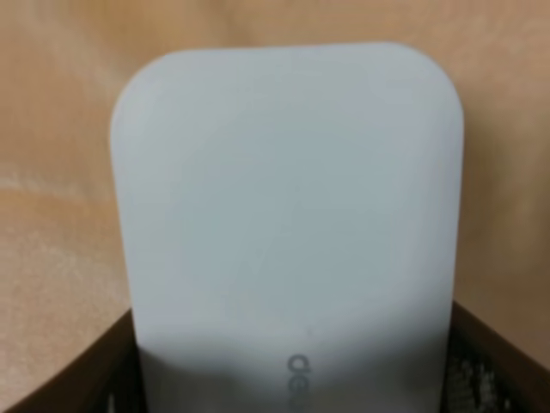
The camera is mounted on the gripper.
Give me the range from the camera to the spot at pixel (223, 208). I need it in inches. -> Its depth is about 4 inches.
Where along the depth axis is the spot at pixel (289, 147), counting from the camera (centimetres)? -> Maybe 9 centimetres.
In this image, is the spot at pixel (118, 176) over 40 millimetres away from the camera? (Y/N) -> Y
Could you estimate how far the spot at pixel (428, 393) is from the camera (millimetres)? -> Looks like 105 millimetres.
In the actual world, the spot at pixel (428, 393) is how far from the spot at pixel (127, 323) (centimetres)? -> About 6 centimetres.
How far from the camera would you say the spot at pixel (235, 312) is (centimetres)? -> The camera is 10 centimetres from the spot at pixel (235, 312).
